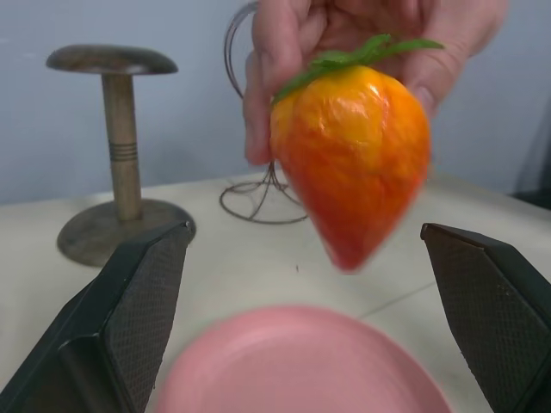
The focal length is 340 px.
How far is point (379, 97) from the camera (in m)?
0.092
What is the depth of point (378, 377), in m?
0.265
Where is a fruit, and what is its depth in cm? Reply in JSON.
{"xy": [350, 159], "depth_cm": 9.3}
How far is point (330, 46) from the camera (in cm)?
17.1
